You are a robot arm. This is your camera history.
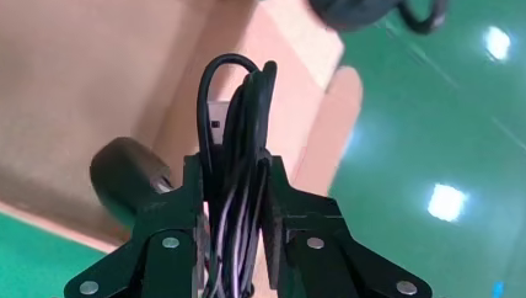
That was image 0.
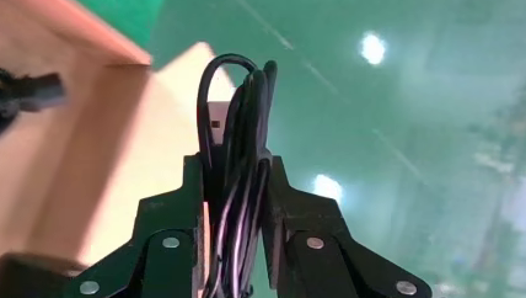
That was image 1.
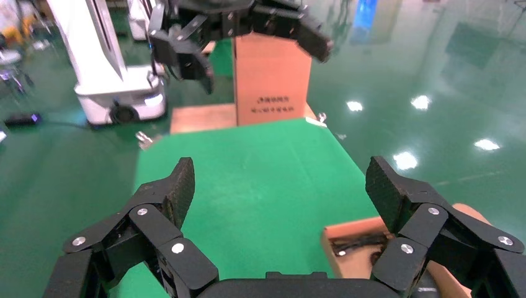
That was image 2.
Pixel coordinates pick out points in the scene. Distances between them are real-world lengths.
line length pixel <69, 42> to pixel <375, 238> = 2.059 m.
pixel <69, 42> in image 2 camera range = 1.705 m.
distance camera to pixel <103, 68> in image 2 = 1.872 m.
